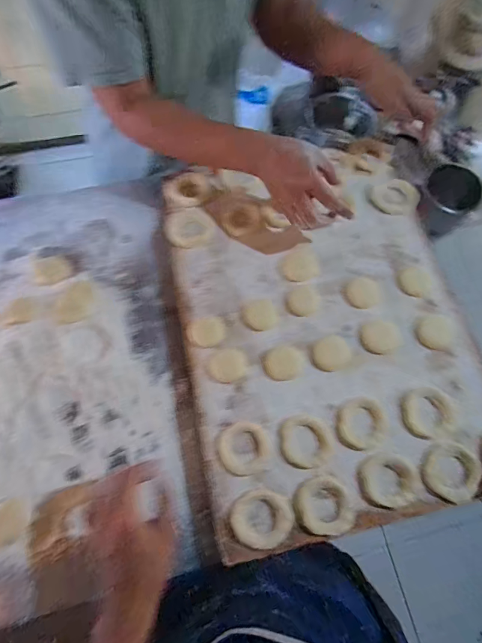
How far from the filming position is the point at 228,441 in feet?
1.52

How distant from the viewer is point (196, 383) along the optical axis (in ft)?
1.63

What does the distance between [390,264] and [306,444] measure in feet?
1.02

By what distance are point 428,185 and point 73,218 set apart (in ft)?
5.48

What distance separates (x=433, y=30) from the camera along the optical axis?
60.95 inches

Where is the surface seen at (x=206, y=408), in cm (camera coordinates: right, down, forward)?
(-4.7, 11.8, 48.1)

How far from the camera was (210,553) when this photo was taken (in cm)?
45.8

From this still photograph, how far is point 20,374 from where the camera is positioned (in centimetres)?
51.5

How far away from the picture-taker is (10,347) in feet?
1.73

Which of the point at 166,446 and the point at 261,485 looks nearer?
the point at 261,485

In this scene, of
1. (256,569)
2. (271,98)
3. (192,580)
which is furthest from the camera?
(271,98)

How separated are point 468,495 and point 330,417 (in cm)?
19.1

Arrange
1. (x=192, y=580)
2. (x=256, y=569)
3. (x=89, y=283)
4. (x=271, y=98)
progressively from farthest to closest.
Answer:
(x=271, y=98)
(x=89, y=283)
(x=256, y=569)
(x=192, y=580)

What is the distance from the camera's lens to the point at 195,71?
2.024 ft

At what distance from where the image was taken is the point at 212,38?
609 millimetres

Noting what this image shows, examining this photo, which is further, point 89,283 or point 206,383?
point 89,283

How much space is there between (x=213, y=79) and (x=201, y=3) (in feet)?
0.37

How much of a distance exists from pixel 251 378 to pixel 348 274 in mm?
223

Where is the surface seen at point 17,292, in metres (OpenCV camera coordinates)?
(-0.355, -0.045, 0.564)

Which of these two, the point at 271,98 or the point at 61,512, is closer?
the point at 61,512

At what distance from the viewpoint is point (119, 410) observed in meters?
0.52

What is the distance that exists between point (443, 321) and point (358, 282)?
0.14 metres

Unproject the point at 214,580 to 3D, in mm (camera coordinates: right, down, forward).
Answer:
(-33, 323, 444)
